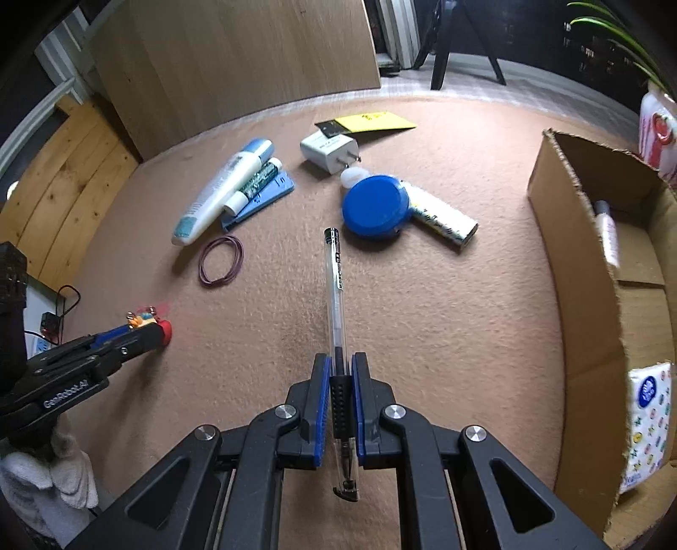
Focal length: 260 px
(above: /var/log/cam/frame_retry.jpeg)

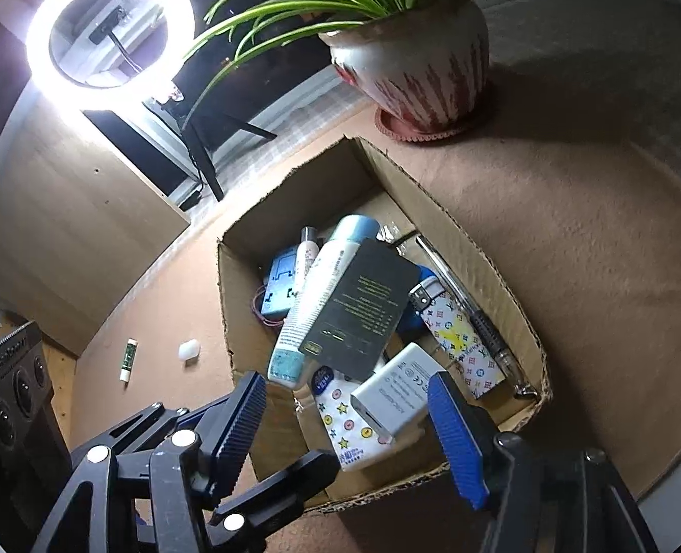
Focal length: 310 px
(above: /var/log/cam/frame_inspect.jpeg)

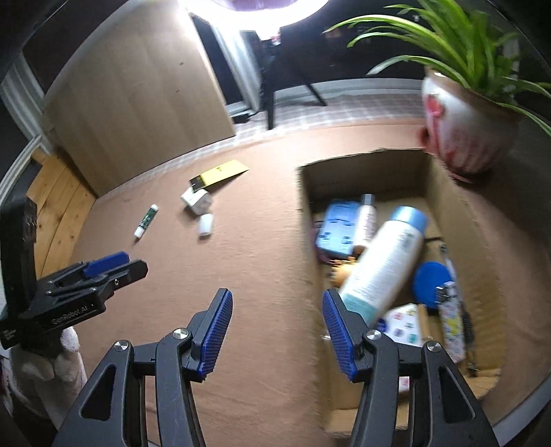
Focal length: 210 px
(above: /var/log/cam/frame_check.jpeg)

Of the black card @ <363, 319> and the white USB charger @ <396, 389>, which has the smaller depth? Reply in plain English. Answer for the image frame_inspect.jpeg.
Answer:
Should be the white USB charger.
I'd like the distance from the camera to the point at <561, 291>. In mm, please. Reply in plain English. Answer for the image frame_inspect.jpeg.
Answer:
About 178 millimeters.
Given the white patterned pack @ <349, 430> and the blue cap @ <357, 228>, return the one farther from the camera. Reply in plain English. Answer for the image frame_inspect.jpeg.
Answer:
Farther: the blue cap
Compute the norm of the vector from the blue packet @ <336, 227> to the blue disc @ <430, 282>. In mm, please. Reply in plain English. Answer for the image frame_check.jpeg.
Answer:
121 millimeters or so.
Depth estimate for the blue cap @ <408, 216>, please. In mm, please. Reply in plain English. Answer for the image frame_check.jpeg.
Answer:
I'd say 189 millimeters.
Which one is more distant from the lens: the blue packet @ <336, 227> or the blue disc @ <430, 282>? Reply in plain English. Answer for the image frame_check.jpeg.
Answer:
the blue packet
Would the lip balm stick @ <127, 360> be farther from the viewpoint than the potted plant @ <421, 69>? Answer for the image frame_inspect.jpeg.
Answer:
yes
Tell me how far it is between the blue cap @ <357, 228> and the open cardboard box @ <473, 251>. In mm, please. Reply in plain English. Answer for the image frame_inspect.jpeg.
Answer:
Roughly 104 millimeters in a straight line.
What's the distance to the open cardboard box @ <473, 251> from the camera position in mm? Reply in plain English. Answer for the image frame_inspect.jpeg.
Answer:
Roughly 164 millimeters from the viewpoint.
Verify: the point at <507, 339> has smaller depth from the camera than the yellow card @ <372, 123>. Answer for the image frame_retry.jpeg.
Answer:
yes
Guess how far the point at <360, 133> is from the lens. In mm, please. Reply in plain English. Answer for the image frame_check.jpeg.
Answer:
Approximately 326 millimeters.
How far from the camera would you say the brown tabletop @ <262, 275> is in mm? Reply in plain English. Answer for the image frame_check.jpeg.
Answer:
Depth: 247 millimeters.
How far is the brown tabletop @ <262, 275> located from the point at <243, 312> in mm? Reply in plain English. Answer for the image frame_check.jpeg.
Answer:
Somewhere around 49 millimeters.
